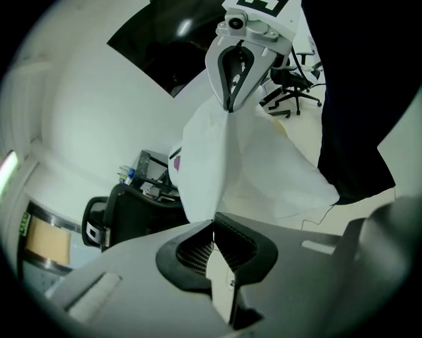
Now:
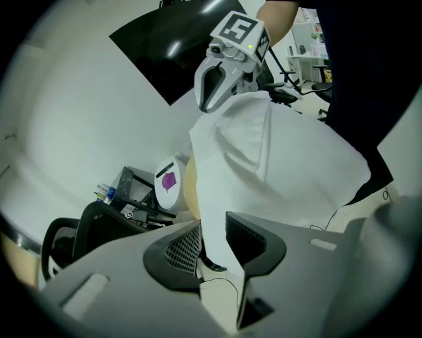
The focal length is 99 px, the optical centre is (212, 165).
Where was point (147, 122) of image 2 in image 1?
[158, 110]
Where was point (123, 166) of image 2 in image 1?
[141, 150]
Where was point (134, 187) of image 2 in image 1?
[151, 167]
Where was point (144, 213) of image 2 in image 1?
[157, 190]
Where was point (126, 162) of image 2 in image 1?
[143, 146]
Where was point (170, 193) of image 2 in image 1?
[179, 173]
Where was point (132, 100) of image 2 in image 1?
[142, 92]
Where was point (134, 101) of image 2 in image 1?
[145, 93]
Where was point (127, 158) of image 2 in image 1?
[143, 142]
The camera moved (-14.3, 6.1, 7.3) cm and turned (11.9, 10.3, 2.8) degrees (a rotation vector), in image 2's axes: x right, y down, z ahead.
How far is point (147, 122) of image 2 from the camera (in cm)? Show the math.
In image 1: (158, 110)
Lens distortion: too large to triangulate
Depth: about 92.3 cm
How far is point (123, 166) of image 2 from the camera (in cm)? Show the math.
In image 1: (141, 150)
Lens distortion: too large to triangulate
Depth: about 101.2 cm
